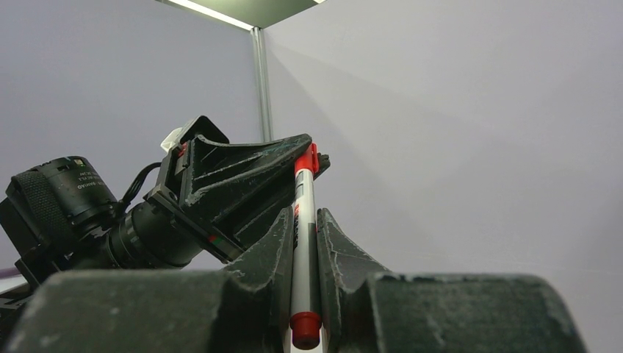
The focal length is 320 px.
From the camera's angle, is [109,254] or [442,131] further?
[442,131]

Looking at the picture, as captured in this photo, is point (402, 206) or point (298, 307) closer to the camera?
point (298, 307)

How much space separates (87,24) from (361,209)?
2.582 feet

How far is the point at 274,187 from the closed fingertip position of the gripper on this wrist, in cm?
5.7

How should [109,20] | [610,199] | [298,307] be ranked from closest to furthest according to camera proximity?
[298,307], [610,199], [109,20]

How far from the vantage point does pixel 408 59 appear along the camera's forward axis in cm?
77.4

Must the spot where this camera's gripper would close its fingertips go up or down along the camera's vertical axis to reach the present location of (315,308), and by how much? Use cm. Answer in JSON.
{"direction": "down", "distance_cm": 2.3}

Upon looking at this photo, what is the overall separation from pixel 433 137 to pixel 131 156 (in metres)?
0.709

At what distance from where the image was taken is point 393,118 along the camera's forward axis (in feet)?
2.648

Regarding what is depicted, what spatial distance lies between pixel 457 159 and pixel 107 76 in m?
0.815

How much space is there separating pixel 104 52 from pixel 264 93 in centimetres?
46.6

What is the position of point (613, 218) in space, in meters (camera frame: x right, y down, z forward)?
(0.544, 0.074, 0.565)

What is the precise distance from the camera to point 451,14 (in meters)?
0.706

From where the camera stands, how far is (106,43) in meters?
0.720

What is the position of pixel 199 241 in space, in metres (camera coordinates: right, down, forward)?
(-0.069, 0.040, 0.199)

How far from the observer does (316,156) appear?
0.196m

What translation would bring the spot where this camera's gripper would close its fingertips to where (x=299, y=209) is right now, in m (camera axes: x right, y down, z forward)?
(-0.003, -0.002, -0.002)

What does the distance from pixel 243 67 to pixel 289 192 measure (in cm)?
91.8

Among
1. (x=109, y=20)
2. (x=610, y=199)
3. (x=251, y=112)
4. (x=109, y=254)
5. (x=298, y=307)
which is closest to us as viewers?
(x=298, y=307)

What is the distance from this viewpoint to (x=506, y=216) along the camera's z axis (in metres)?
0.667

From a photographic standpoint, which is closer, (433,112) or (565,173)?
(565,173)

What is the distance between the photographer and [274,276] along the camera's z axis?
7.3cm

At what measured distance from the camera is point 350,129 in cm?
88.7

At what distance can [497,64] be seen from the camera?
2.156 feet

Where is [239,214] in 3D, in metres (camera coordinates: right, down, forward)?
(-0.044, 0.023, 0.201)

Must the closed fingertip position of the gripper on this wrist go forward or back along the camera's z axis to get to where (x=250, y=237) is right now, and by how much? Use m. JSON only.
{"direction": "forward", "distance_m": 0.056}

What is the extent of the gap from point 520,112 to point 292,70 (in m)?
0.637
